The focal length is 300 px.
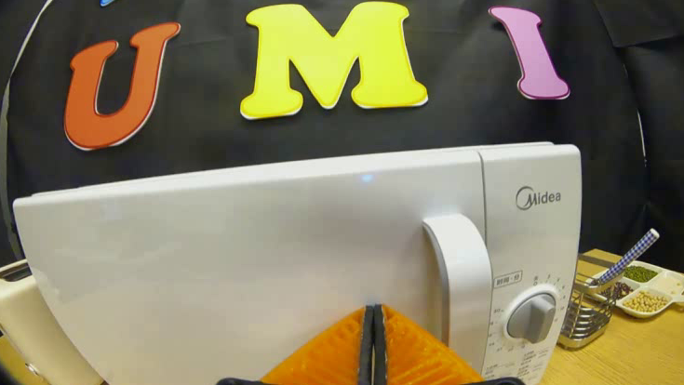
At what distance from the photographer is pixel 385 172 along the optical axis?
129mm

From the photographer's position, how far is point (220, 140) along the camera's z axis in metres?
0.471

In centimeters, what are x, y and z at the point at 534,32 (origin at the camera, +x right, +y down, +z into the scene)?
(44.7, -44.1, 50.2)

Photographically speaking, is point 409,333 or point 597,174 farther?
point 597,174

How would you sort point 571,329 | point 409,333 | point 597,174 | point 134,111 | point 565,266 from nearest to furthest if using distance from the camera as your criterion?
point 409,333 < point 565,266 < point 571,329 < point 134,111 < point 597,174

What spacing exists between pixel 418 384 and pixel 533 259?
0.101m

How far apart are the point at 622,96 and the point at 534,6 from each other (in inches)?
15.22

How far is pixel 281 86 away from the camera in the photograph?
1.581 ft

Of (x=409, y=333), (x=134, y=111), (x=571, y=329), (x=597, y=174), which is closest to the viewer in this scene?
(x=409, y=333)

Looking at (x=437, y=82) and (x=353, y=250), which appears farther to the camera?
(x=437, y=82)

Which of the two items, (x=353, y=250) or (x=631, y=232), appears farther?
(x=631, y=232)

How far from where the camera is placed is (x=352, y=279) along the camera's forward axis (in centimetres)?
13.5

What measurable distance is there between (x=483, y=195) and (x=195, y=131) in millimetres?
481

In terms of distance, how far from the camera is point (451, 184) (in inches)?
5.12

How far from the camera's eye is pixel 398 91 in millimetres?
495

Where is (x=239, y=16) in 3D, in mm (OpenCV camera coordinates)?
(-222, -400, 481)

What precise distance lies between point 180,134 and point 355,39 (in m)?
0.377

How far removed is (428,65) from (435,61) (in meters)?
0.020

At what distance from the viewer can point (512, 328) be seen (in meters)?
0.135

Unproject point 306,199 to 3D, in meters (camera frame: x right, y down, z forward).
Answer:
(-0.016, 0.004, 0.129)

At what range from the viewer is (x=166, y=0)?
458 mm

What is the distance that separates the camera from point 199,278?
131 mm
